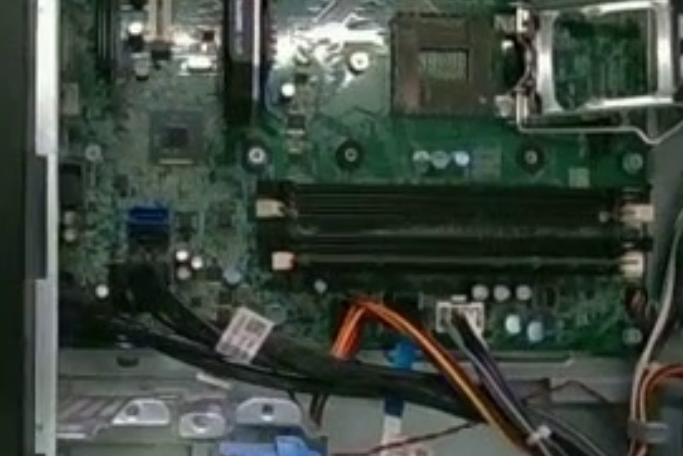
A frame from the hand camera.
- Would turning the camera left swing it toward or away from the small square chip seen at (447, 74)?
- away from
- Which half of the picture (left or right) would you mask so that the small square chip seen at (447, 74) disappears?
- right
